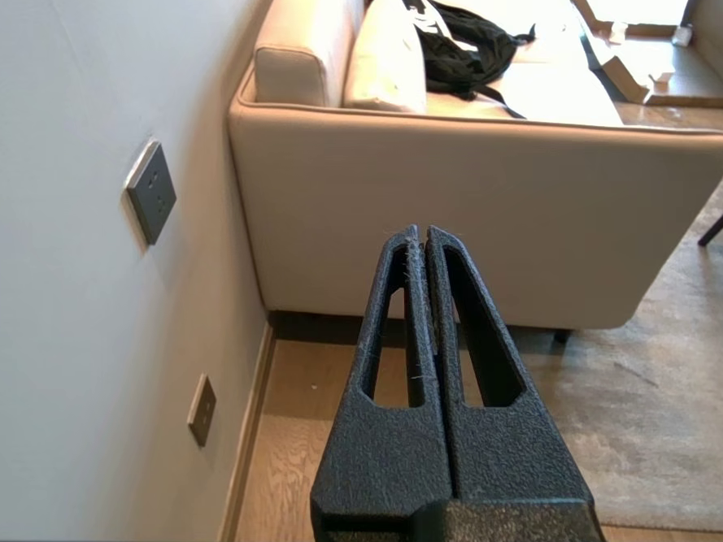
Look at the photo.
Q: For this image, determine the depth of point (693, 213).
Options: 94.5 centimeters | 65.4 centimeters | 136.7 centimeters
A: 94.5 centimeters
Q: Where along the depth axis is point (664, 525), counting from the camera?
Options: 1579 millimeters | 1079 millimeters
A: 1079 millimeters
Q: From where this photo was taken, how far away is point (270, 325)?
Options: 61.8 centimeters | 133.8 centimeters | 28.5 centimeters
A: 133.8 centimeters
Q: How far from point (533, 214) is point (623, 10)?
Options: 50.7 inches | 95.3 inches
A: 95.3 inches
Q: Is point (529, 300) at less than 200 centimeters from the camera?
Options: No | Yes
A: Yes
